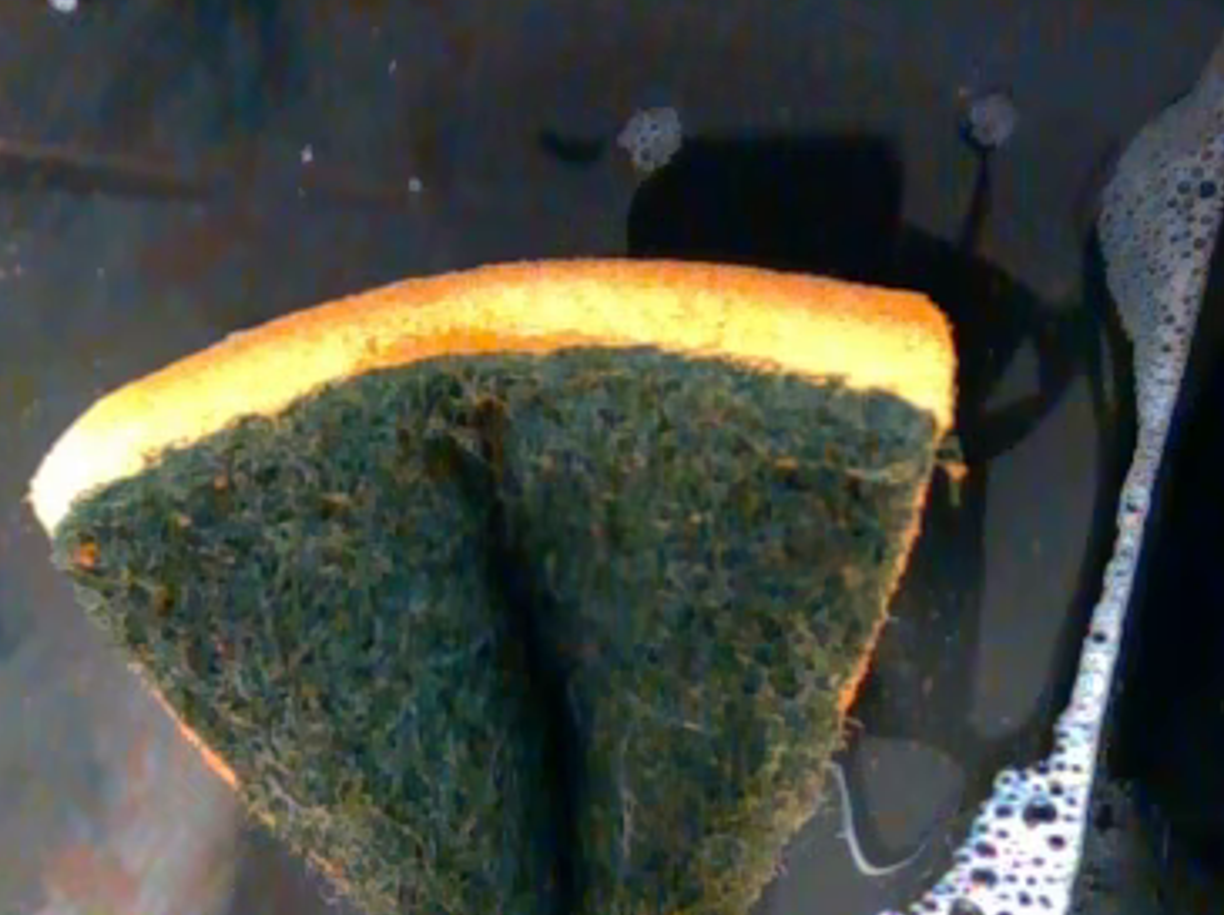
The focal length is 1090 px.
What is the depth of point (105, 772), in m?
0.140
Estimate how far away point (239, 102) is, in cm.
11.8
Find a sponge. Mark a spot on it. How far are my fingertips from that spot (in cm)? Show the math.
Where the fingertips would meet: pixel (554, 883), depth ≈ 9.5 cm
Sponge: pixel (484, 531), depth ≈ 7.5 cm
Ahead = object depth - fingertip depth = 7.5 - 9.5 = -2.0 cm
Right of the fingertips ≈ -0.5 cm
Down from the fingertips ≈ -3.1 cm
Distance = √(ahead² + right² + down²) = √((-2.0)² + (-0.5)² + (-3.1)²) = 3.7 cm
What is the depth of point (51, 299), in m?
0.126
